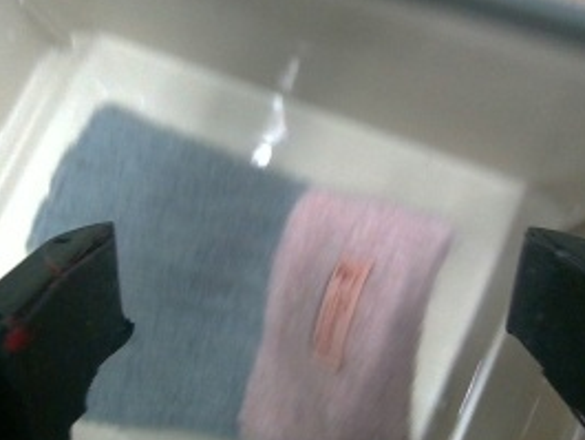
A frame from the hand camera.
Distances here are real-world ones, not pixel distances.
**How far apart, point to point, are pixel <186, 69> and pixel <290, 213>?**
About 9.7 cm.

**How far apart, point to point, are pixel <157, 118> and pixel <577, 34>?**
About 16.0 cm.

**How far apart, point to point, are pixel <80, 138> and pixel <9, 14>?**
About 6.3 cm.

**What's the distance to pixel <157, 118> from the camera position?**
About 21.2 cm.

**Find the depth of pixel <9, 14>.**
About 20.1 cm.

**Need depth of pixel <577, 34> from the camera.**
About 11.2 cm.

